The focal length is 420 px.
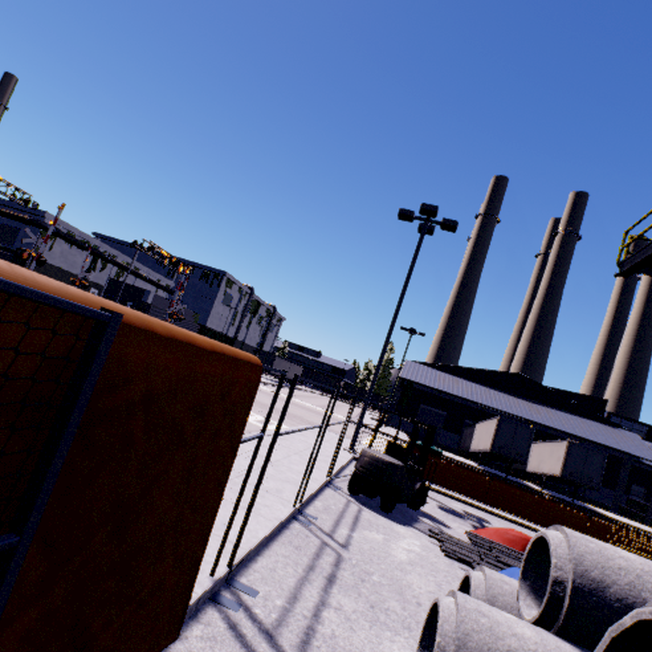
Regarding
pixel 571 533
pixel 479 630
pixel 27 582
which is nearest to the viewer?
pixel 27 582

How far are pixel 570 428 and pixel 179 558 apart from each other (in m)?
46.7

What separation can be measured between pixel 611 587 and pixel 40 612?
4250 millimetres

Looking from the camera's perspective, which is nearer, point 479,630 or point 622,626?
point 622,626

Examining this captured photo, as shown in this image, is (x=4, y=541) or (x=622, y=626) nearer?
(x=4, y=541)

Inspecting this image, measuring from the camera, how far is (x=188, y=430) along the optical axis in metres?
2.15

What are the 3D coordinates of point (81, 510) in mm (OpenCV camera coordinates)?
(-882, 667, 1479)

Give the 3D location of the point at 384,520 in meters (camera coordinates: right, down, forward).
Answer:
(1.24, 4.15, 9.06)

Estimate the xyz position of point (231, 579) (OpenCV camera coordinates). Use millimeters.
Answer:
(-1016, 2707, 4440)

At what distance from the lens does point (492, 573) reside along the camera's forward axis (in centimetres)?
472

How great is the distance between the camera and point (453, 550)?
27.3 ft

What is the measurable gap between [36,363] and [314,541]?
622 centimetres

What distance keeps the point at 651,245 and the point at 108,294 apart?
6847 cm

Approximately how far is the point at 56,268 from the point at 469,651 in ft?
215

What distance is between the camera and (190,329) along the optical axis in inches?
2316

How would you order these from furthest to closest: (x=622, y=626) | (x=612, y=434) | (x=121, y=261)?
(x=121, y=261) > (x=612, y=434) > (x=622, y=626)

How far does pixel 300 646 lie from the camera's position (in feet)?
12.4

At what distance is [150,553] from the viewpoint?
6.97ft

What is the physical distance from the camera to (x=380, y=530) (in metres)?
8.19

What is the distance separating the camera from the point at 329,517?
783 centimetres

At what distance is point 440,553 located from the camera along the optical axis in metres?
8.16

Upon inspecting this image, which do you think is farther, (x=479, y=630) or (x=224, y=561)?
(x=224, y=561)

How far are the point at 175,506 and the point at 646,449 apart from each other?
5073cm
